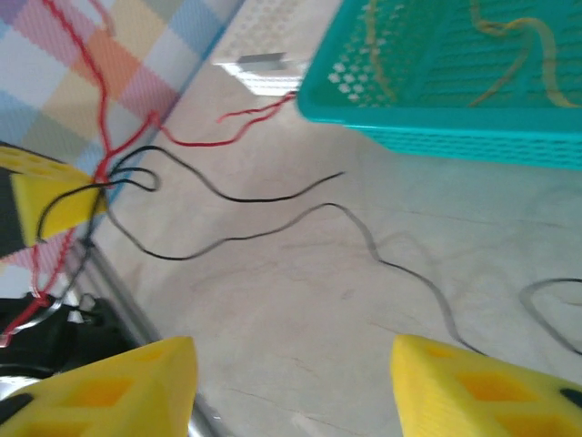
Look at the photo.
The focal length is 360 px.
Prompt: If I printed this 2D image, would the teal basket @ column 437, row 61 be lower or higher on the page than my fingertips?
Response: In the 2D image, the teal basket @ column 437, row 61 appears higher than the fingertips.

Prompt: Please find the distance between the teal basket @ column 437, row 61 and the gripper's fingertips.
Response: It measures 13.7 inches.

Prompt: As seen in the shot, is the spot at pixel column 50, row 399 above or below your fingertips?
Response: The spot at pixel column 50, row 399 appears below the fingertips in the shot.

